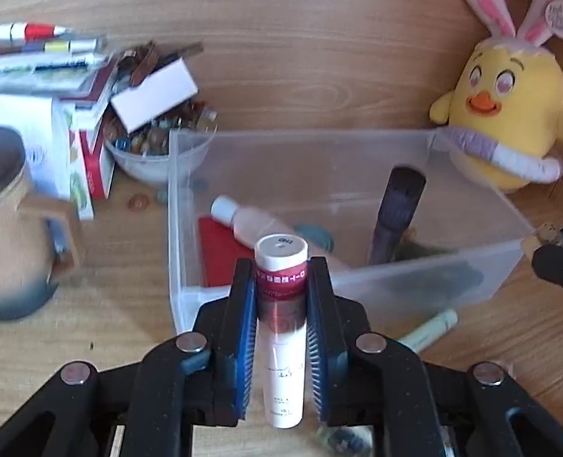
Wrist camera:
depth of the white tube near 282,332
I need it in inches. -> The white tube near 282,332 sits about 4 in away.
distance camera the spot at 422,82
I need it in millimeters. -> I'd say 435 mm.
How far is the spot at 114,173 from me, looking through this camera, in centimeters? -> It's roughly 36 cm from the lens.
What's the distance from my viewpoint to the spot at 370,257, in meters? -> That's 0.31 m.
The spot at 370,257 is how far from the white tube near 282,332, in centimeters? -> I'd say 21 cm.
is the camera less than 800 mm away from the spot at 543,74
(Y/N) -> Y
